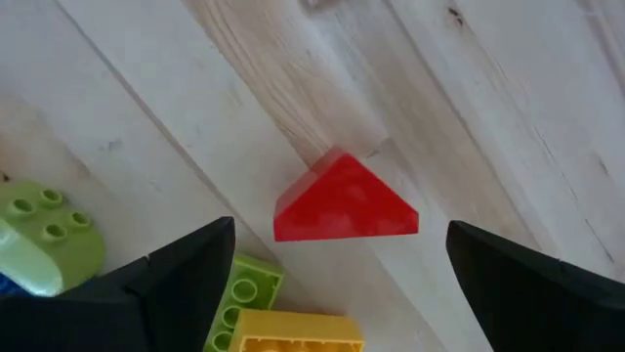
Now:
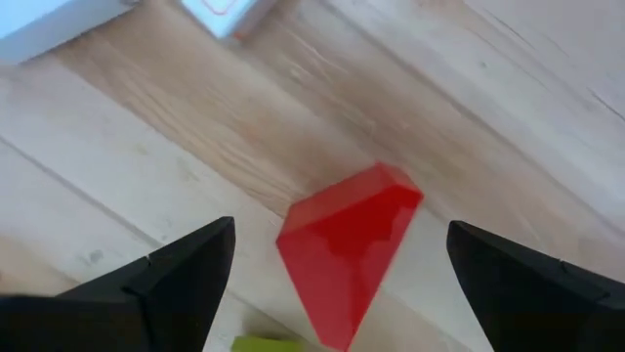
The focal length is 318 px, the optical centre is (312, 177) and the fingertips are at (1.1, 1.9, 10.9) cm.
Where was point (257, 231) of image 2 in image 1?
[275, 164]
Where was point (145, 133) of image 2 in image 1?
[209, 50]
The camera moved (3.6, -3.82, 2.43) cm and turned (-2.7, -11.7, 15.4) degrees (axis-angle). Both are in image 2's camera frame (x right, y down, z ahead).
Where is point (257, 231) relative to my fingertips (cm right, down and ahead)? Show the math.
Match in image 1: (275, 164)
Lens distortion: small
Without the rotation = (275, 164) rotated by (2.7, 11.7, -15.4) degrees = (335, 151)
Disparity in y = 151 - 231 = -80 px
Pixels from centre = 151 - 177 = -26 px
Depth = (focal length · move down - pixels from centre · move ahead) / disparity = (318 · (-3.82) - (-26) · 2.43) / (-80) = (-1214.76 - (-63.18)) / (-80) = -1151.58 / (-80) = 14.4 cm
Right of the camera = (x - centre x) · depth / focal length = (257 - 312) · 14.4 / 318 = -2.5 cm
Down from the camera = (y - centre y) · depth / focal length = (231 - 177) · 14.4 / 318 = 2.4 cm
From the fingertips = (right, down, depth) - fingertips = (-2.5, 2.4, 14.4) - (1.1, 1.9, 10.9) = (-3.6, 0.5, 3.5) cm
Between the fingers? no
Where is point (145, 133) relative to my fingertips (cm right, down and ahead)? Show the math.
Match in image 1: (209, 50)
Lens distortion: small
Without the rotation = (209, 50) rotated by (2.7, 11.7, -15.4) degrees = (245, 62)
Disparity in x = 245 - 145 = 100 px
Pixels from centre = 245 - 312 = -67 px
Depth = (focal length · move right - pixels from centre · move ahead) / disparity = (318 · 3.6 - (-67) · 2.43) / 100 = (1144.8 - (-162.81)) / 100 = 1307.61 / 100 = 13.1 cm
Right of the camera = (x - centre x) · depth / focal length = (145 - 312) · 13.1 / 318 = -6.9 cm
Down from the camera = (y - centre y) · depth / focal length = (133 - 177) · 13.1 / 318 = -1.8 cm
From the fingertips = (right, down, depth) - fingertips = (-6.9, -1.8, 13.1) - (1.1, 1.9, 10.9) = (-8.0, -3.7, 2.2) cm
Between the fingers? no
